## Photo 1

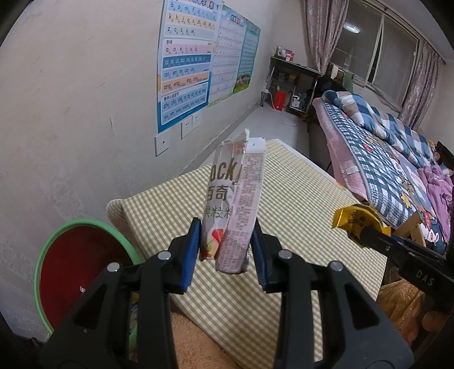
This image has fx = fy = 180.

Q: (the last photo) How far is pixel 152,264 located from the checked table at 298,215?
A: roughly 0.355 m
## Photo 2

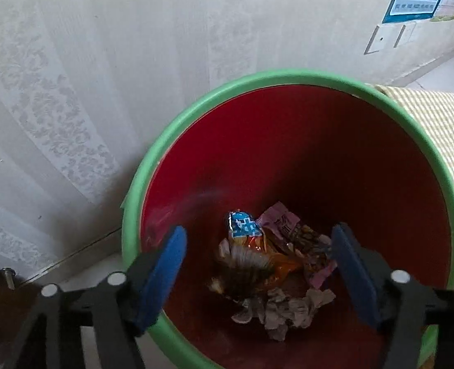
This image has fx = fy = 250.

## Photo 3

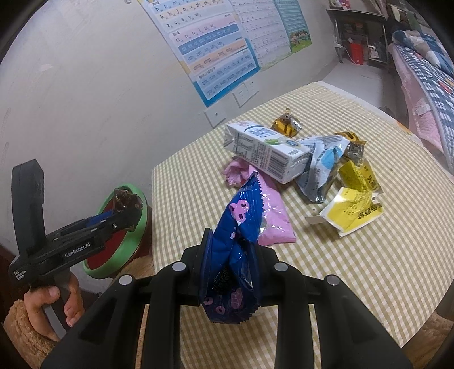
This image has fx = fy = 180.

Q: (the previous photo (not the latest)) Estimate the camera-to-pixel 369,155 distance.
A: The camera is 0.216 m from pixel 369,155.
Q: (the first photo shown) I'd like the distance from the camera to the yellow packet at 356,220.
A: Looks like 0.139 m.
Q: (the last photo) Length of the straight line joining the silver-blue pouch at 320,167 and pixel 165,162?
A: That's roughly 0.354 m.
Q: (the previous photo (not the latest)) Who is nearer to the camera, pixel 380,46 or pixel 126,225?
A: Pixel 126,225 is the nearer one.
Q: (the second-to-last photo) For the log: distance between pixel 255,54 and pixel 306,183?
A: Estimated: 0.210 m.
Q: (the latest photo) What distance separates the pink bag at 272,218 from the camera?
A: About 0.195 m.
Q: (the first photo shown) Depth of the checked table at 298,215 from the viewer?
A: The depth is 0.363 m.
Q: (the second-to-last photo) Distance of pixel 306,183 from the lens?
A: Close to 0.302 m.
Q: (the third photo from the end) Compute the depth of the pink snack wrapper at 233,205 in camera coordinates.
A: Its depth is about 0.112 m.
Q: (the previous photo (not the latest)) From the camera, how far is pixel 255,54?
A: 0.349 m or so.
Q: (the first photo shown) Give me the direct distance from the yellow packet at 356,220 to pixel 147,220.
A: The distance is about 0.322 m.
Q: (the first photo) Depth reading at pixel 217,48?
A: 0.703 m, roughly.
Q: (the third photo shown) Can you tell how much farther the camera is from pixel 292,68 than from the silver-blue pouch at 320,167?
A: That's about 0.705 m.
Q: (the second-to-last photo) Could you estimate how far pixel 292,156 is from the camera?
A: Close to 0.271 m.
